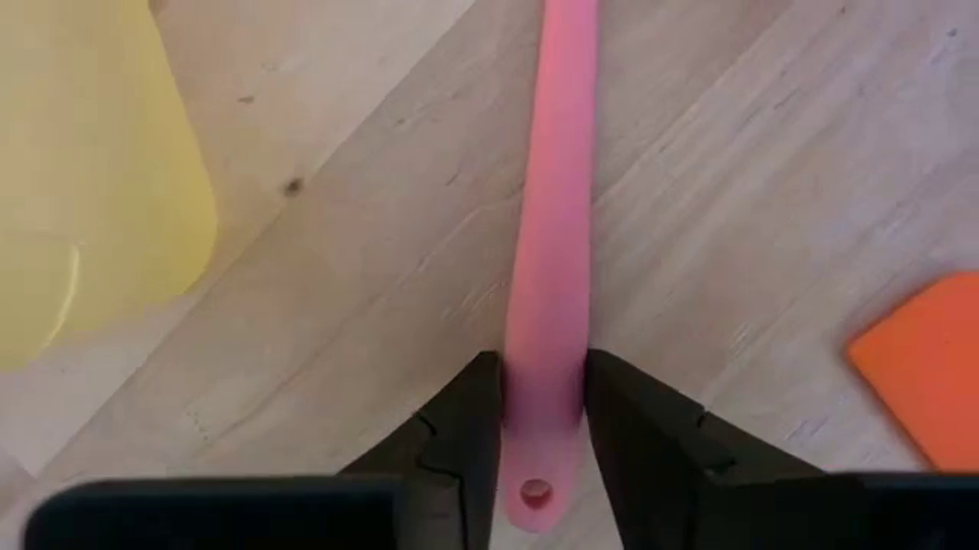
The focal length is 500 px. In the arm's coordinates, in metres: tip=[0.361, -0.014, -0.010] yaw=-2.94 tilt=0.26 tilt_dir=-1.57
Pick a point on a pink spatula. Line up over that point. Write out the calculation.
Pink spatula: pixel (552, 275)
Going straight down, the gripper lands at: (539, 366)
Gap right in the picture ≈ 0.001 m
Gap up in the picture ≈ 0.020 m
Picture right, in the arm's axes = (cos(yaw), sin(yaw)) = (cos(-2.94), sin(-2.94)) = (-0.980, -0.200)
Picture up, in the arm's axes = (-sin(yaw), cos(yaw)) = (0.200, -0.980)
Move = gap right · picture right + gap up · picture up = 0.001 · (-0.980, -0.200) + 0.020 · (0.200, -0.980) = (0.003, -0.020) m
Target = tip + move = (0.361, -0.014) + (0.003, -0.020) = (0.364, -0.034) m
Length of the move = √(0.003² + (-0.020)²) = 0.02022 m
Lined up to begin with (within 0.02 m)? 0.02022 ≥ 0.02, so no
